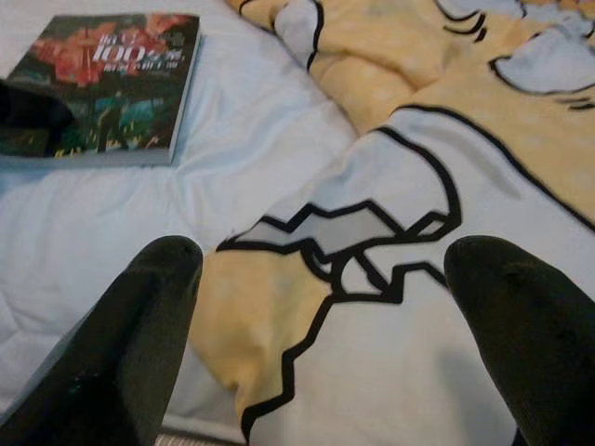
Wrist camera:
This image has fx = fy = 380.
Guess how far pixel (177,366) is from the lens. Answer in meters. Return JSON.

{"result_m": 0.084}

Guess how far the blanket near (445,186) is from the lens. Answer in meters. Return JSON.

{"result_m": 0.202}

Guess how far pixel (528,330) is from the lens. Answer in meters. Return JSON.

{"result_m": 0.071}

